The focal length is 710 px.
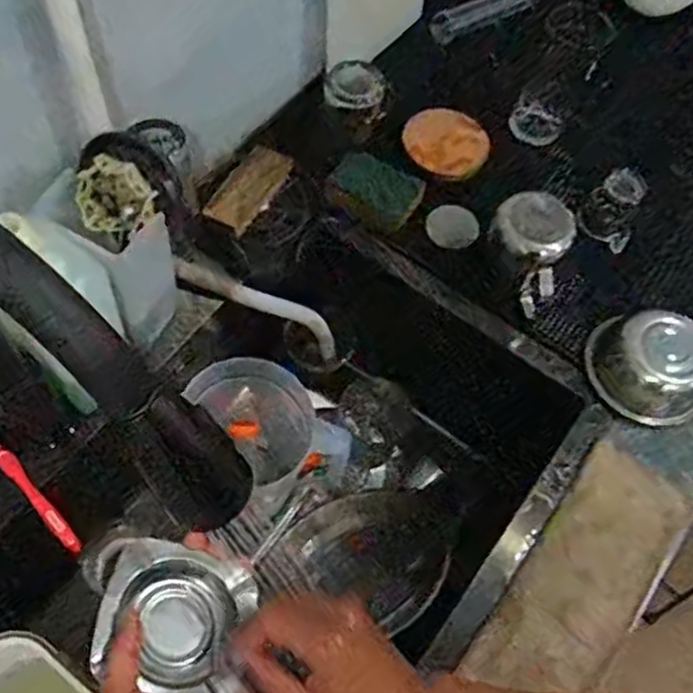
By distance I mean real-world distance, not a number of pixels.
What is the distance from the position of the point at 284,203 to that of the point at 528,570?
0.442 metres

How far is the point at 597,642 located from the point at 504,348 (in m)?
0.288

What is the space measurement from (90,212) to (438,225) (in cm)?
38.9

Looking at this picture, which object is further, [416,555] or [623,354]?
[416,555]

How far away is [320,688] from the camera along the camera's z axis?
451 mm

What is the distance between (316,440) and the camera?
0.854 metres

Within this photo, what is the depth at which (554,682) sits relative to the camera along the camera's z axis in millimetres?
589

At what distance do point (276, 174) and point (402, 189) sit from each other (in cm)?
14.5

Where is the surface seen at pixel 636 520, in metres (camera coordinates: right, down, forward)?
(0.266, 0.162, 0.683)

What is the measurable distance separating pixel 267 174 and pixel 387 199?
0.138 m

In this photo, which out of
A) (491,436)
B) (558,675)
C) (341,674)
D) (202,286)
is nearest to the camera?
(341,674)

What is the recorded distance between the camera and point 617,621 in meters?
0.633

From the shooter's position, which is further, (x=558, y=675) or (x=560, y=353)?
(x=560, y=353)

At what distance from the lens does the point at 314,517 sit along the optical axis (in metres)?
0.836

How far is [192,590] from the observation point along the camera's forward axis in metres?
0.502

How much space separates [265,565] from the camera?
0.803 meters

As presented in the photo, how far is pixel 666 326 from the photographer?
0.712 m

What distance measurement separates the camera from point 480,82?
3.273 feet

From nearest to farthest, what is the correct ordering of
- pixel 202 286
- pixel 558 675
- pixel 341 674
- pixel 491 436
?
pixel 341 674
pixel 558 675
pixel 202 286
pixel 491 436

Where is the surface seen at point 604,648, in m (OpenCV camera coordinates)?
(0.216, 0.257, 0.619)

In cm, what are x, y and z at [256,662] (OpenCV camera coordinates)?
(-6.1, 21.0, 46.0)

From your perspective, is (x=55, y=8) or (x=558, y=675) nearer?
(x=55, y=8)

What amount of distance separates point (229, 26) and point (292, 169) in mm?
185
